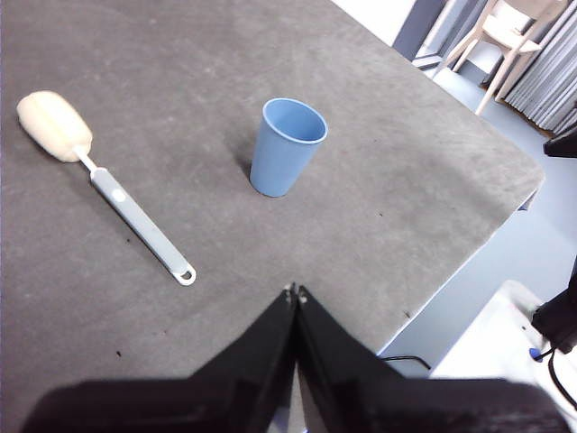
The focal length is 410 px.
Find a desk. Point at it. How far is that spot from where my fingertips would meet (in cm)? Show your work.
Where the fingertips would meet: at (295, 299), depth ~ 13.3 cm
Desk: at (397, 207), depth ~ 62.8 cm
Ahead = object depth - fingertip depth = 62.8 - 13.3 = 49.5 cm
Right of the fingertips ~ 15.6 cm
Down from the fingertips ~ -4.1 cm
Distance = sqrt(ahead**2 + right**2 + down**2) = sqrt(49.5**2 + 15.6**2 + (-4.1)**2) = 52.1 cm
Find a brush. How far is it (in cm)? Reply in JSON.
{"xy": [108, 185], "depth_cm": 44.2}
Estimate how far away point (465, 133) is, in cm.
87.9
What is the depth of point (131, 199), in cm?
44.0
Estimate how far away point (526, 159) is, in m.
0.90
